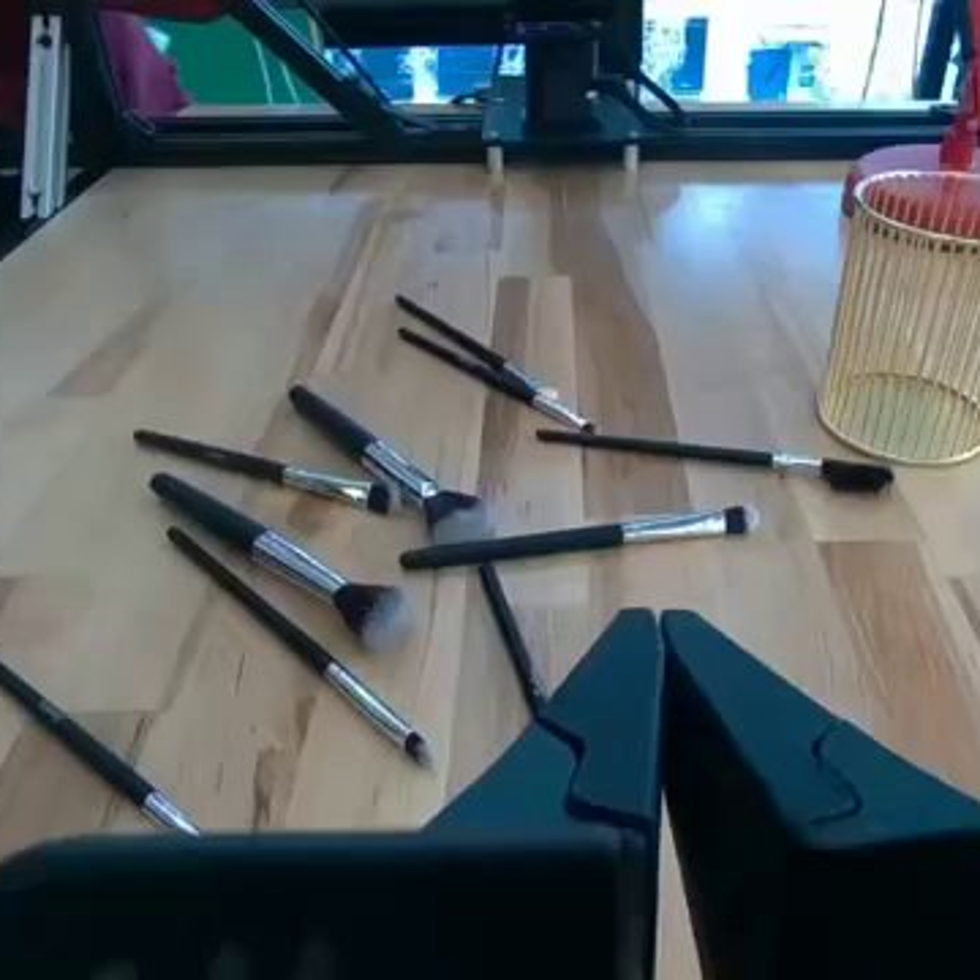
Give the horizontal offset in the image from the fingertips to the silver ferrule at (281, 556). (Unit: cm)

12.0 cm to the left.

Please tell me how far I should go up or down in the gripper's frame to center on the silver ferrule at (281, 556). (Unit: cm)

7.5 cm down.

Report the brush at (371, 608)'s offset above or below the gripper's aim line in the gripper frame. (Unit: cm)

8.0 cm down.

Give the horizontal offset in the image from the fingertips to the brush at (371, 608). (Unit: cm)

8.2 cm to the left.

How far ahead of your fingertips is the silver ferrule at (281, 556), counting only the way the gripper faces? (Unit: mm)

188 mm.

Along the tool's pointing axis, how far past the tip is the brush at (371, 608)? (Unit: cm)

16.0 cm.

